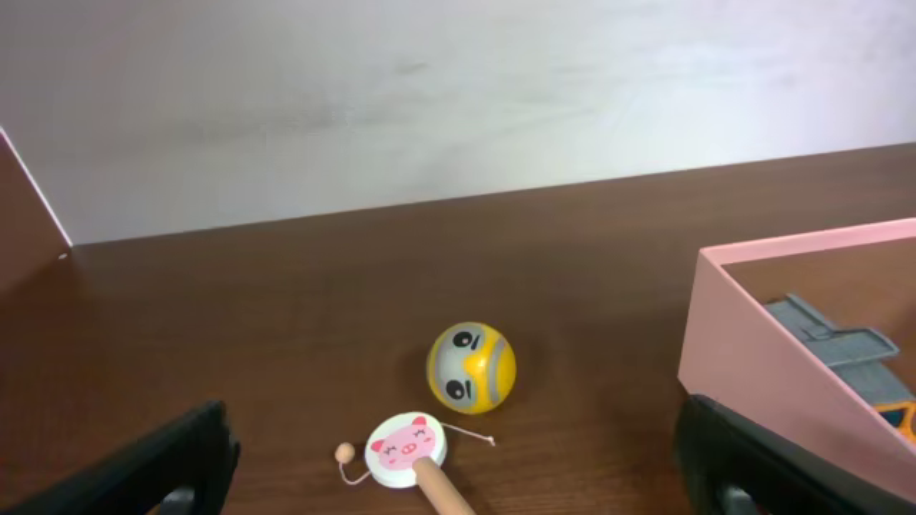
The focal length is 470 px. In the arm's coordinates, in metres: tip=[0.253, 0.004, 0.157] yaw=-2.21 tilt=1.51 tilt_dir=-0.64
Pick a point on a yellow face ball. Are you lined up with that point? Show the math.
Yellow face ball: pixel (473, 356)
Where the gripper would land if lowered vertically: below the picture
Gap right in the picture ≈ -0.004 m
Gap up in the picture ≈ 0.150 m
Picture right, in the arm's axes = (cos(yaw), sin(yaw)) = (cos(-2.21), sin(-2.21)) = (-0.597, -0.803)
Picture up, in the arm's axes = (-sin(yaw), cos(yaw)) = (0.803, -0.597)
Move = gap right × picture right + gap up × picture up = -0.004 × (-0.597, -0.803) + 0.150 × (0.803, -0.597) = (0.123, -0.086) m
Target = tip + move = (0.253, 0.004) + (0.123, -0.086) = (0.376, -0.082) m
Distance to move = √(0.123² + (-0.086)²) = 0.150 m
Lined up (within 0.02 m)? 0.150 ≥ 0.02, so no
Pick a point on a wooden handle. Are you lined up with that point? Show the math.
Wooden handle: pixel (437, 487)
Where the gripper would land if lowered vertically: below the picture
Gap right in the picture ≈ -0.030 m
Gap up in the picture ≈ 0.094 m
Picture right, in the arm's axes = (cos(yaw), sin(yaw)) = (cos(-2.21), sin(-2.21)) = (-0.597, -0.803)
Picture up, in the arm's axes = (-sin(yaw), cos(yaw)) = (0.803, -0.597)
Move = gap right × picture right + gap up × picture up = -0.030 × (-0.597, -0.803) + 0.094 × (0.803, -0.597) = (0.093, -0.032) m
Target = tip + move = (0.253, 0.004) + (0.093, -0.032) = (0.346, -0.028) m
Distance to move = √(0.093² + (-0.032)²) = 0.098 m
Lined up (within 0.02 m)? 0.098 ≥ 0.02, so no
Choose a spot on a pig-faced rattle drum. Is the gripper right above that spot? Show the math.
Pig-faced rattle drum: pixel (405, 448)
Where the gripper would land if lowered vertically: below the picture
Gap right in the picture ≈ -0.051 m
Gap up in the picture ≈ 0.122 m
Picture right, in the arm's axes = (cos(yaw), sin(yaw)) = (cos(-2.21), sin(-2.21)) = (-0.597, -0.803)
Picture up, in the arm's axes = (-sin(yaw), cos(yaw)) = (0.803, -0.597)
Move = gap right × picture right + gap up × picture up = -0.051 × (-0.597, -0.803) + 0.122 × (0.803, -0.597) = (0.128, -0.032) m
Target = tip + move = (0.253, 0.004) + (0.128, -0.032) = (0.381, -0.028) m
Distance to move = √(0.128² + (-0.032)²) = 0.132 m
Lined up (within 0.02 m)? 0.132 ≥ 0.02, so no
